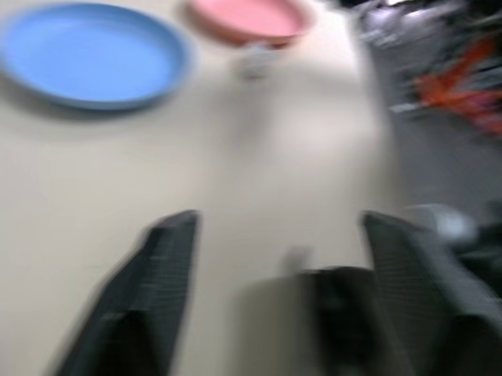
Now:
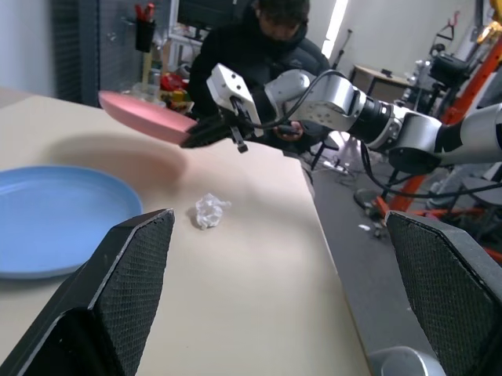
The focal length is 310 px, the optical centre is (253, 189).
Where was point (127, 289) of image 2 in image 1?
on the gripper
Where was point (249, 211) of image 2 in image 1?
[300, 65]
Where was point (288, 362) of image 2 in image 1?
[344, 198]
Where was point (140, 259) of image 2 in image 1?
on the gripper
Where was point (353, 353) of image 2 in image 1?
[403, 196]
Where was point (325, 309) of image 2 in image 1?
[378, 158]
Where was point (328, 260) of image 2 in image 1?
[382, 116]
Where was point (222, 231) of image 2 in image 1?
[274, 83]
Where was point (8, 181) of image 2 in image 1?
[53, 26]
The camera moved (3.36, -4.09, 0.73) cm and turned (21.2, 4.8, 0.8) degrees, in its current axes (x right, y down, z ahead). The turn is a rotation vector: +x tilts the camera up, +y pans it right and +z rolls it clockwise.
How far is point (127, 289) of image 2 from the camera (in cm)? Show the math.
Match in image 1: it moves with the camera, so can't triangulate
Estimated depth ≈ 6.8 cm
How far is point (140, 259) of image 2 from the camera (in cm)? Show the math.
Match in image 1: it moves with the camera, so can't triangulate
Estimated depth ≈ 7.6 cm
